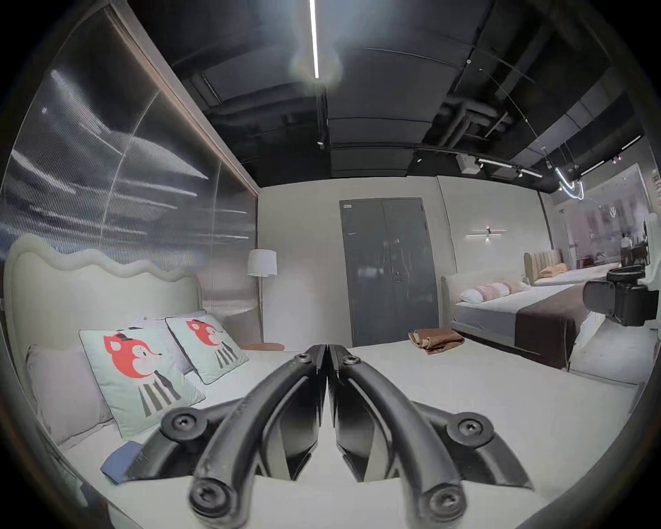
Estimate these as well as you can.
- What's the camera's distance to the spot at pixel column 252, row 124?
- Roughly 2.596 metres
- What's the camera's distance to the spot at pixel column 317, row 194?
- Roughly 3.140 metres
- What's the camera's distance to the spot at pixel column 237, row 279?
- Roughly 2.290 metres
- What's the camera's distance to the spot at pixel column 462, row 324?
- Roughly 2.304 metres
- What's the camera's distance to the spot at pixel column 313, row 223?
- Roughly 3.070 metres
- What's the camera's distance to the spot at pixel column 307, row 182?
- Roughly 3.176 metres
